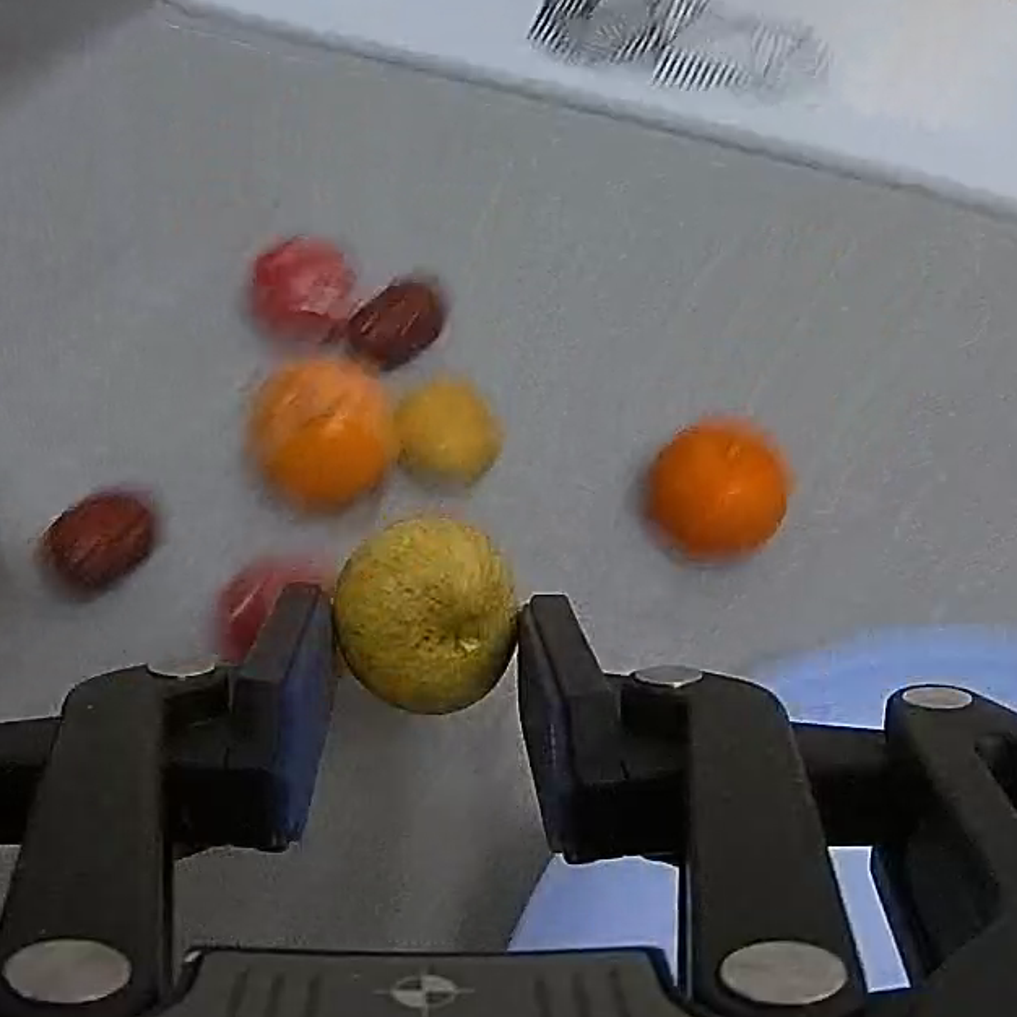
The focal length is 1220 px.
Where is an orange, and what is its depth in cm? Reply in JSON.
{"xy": [325, 445], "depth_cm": 30.0}
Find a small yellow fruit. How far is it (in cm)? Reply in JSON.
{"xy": [424, 606], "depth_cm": 14.1}
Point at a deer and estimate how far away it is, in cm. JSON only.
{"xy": [614, 12], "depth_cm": 49.4}
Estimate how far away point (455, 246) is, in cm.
39.9
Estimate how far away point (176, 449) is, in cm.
33.2
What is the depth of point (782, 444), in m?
0.336
